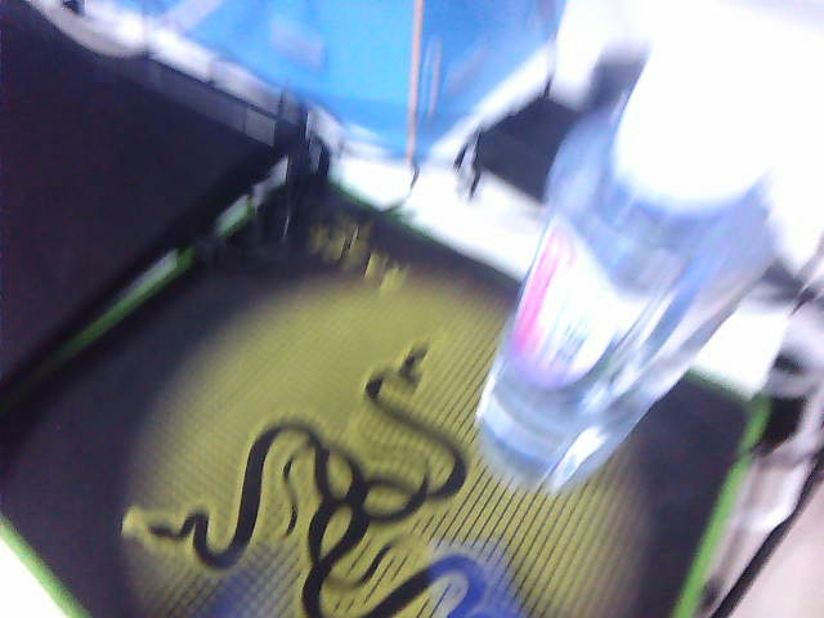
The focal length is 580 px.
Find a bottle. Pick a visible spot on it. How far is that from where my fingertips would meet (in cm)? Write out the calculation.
Where the fingertips would meet: pixel (364, 535), depth: about 9.6 cm
Bottle: pixel (657, 241), depth: about 13.1 cm
Forward = object depth - fingertip depth = 13.1 - 9.6 = 3.5 cm
Right of the fingertips: about 6.2 cm
Down from the fingertips: about -5.2 cm
Total distance = sqrt(forward^2 + right^2 + down^2) = sqrt(3.5^2 + 6.2^2 + (-5.2)^2) = 8.8 cm
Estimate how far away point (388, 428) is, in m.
0.265
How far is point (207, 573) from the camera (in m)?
0.227
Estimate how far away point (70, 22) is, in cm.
39.8
